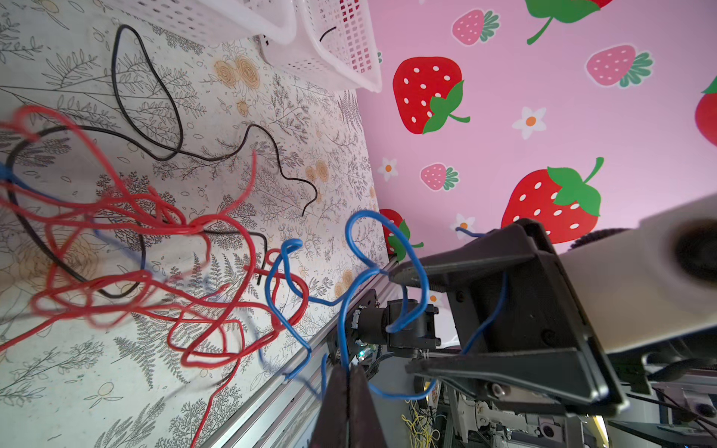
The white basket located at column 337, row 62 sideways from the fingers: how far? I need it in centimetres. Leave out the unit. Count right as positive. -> -1.0
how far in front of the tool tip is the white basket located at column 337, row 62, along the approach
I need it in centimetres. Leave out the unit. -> 34.5
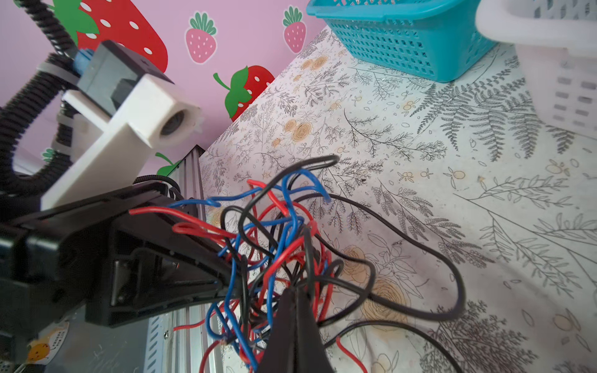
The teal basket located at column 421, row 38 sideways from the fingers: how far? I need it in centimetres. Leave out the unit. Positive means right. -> 12.4
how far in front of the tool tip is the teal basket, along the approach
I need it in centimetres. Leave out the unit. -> 17.3
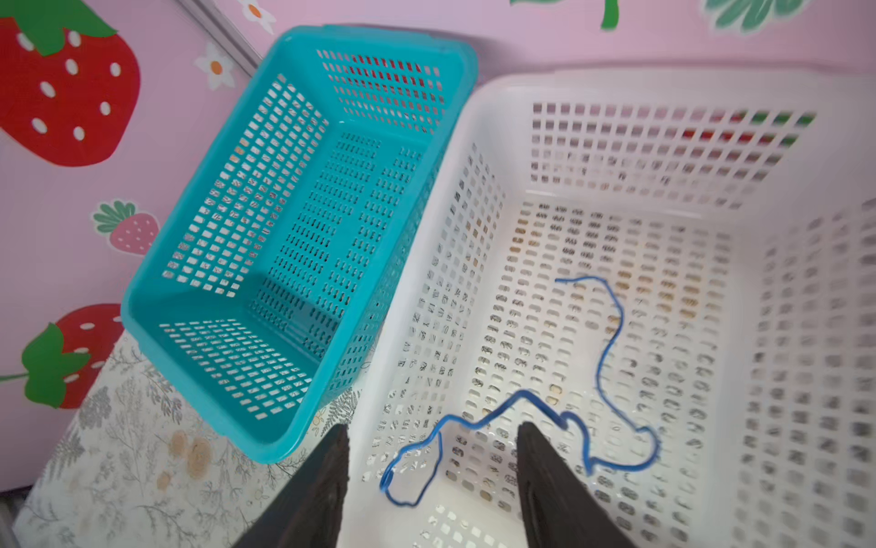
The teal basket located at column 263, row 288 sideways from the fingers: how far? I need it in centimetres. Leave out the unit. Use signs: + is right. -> -21.3
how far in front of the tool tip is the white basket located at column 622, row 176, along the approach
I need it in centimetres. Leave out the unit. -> 20.1
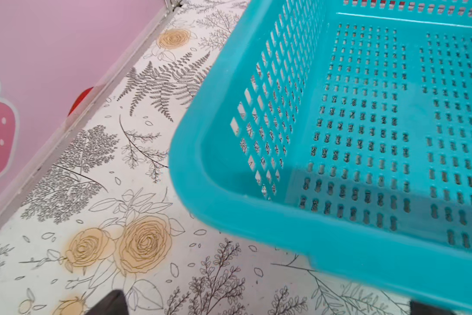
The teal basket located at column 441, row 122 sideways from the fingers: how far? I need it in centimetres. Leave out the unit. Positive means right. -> 14.9
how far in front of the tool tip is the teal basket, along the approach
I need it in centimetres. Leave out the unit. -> 16.7
